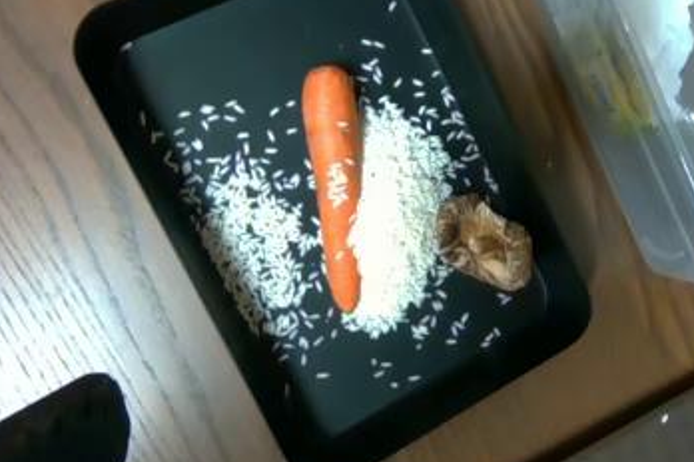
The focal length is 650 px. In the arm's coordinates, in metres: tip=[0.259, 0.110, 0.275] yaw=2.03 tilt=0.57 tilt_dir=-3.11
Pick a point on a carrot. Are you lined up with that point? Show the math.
Carrot: at (330, 106)
Going straight down, the gripper lands at: (301, 259)
Gap right in the image ~ 0.012 m
Gap up in the image ~ 0.085 m
Image right, in the arm's axes = (cos(yaw), sin(yaw)) = (cos(2.03), sin(2.03)) = (-0.443, 0.896)
Image up, in the arm's axes = (-sin(yaw), cos(yaw)) = (-0.896, -0.443)
Move = gap right * image right + gap up * image up = 0.012 * (-0.443, 0.896) + 0.085 * (-0.896, -0.443) = (-0.081, -0.027) m
New position = tip + move = (0.259, 0.110) + (-0.081, -0.027) = (0.178, 0.083) m
Length of the move = sqrt((-0.081)**2 + (-0.027)**2) = 0.085 m
Lined up (within 0.02 m)? 0.085 >= 0.02, so no
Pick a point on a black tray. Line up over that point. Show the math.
Black tray: at (214, 38)
Going straight down, the gripper lands at: (301, 259)
Gap right in the image ~ -0.052 m
Gap up in the image ~ 0.124 m
Image right, in the arm's axes = (cos(yaw), sin(yaw)) = (cos(2.03), sin(2.03)) = (-0.443, 0.896)
Image up, in the arm's axes = (-sin(yaw), cos(yaw)) = (-0.896, -0.443)
Move = gap right * image right + gap up * image up = -0.052 * (-0.443, 0.896) + 0.124 * (-0.896, -0.443) = (-0.088, -0.102) m
New position = tip + move = (0.259, 0.110) + (-0.088, -0.102) = (0.171, 0.008) m
Length of the move = sqrt((-0.088)**2 + (-0.102)**2) = 0.135 m
Lined up to begin with (within 0.02 m)? 0.135 >= 0.02, so no
